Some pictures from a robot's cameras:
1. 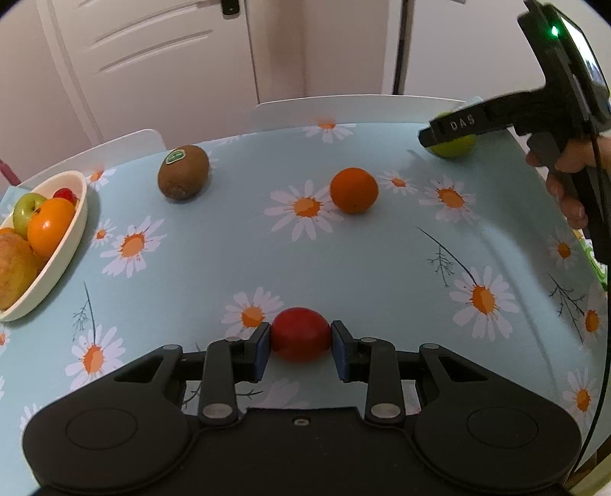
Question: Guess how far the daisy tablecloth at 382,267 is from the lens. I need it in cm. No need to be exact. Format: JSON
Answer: {"estimate_cm": 20}

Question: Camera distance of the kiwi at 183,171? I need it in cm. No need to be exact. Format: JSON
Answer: {"estimate_cm": 22}

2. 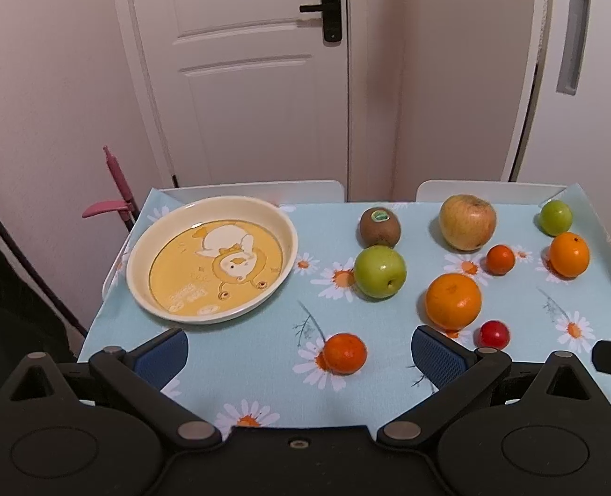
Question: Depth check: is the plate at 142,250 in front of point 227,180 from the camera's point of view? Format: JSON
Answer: {"estimate": true}

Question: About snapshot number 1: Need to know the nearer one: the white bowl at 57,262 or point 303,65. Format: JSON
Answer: {"estimate": "white bowl at 57,262"}

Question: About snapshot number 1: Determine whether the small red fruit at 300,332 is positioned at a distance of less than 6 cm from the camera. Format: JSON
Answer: {"estimate": false}

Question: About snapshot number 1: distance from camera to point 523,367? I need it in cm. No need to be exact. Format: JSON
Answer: {"estimate_cm": 15}

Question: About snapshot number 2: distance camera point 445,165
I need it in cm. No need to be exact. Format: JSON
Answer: {"estimate_cm": 82}

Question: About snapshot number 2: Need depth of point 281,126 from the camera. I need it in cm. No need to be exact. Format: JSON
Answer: {"estimate_cm": 132}

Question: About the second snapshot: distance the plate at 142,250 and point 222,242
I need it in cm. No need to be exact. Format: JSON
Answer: {"estimate_cm": 10}

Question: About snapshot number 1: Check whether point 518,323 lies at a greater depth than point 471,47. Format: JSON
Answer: {"estimate": false}

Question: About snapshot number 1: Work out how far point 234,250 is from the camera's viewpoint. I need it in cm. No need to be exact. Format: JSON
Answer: {"estimate_cm": 21}

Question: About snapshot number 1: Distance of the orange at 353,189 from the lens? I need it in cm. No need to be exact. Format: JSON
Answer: {"estimate_cm": 20}

